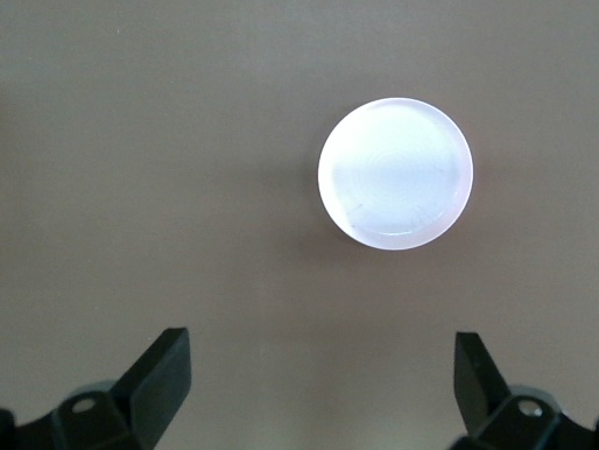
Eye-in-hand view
Distance from the end of the fingers to the bare pink plate seen at (396, 175), please.
a) 0.40 m b) 0.15 m c) 0.64 m d) 0.25 m
=> a) 0.40 m
